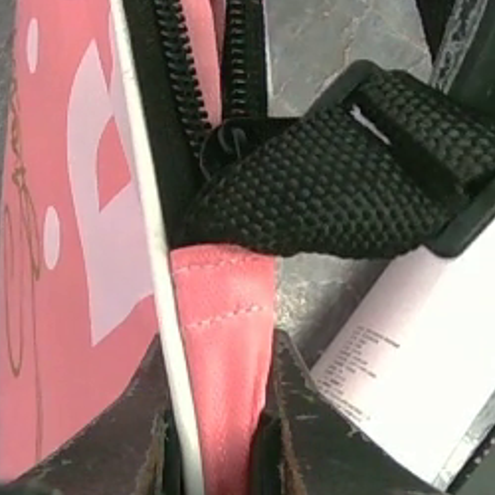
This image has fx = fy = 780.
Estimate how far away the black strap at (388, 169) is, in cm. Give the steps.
Actual size ≈ 2.6 cm
Edges: (386, 255), (391, 71)
Size in the image = √((391 - 386)² + (255 - 71)²) = 184 px
Depth = focal length × actual size / size in the image = 780 × 2.6 / 184 = 11.0 cm
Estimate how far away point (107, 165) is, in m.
0.134
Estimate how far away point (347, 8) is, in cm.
37.4
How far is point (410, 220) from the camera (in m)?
0.102
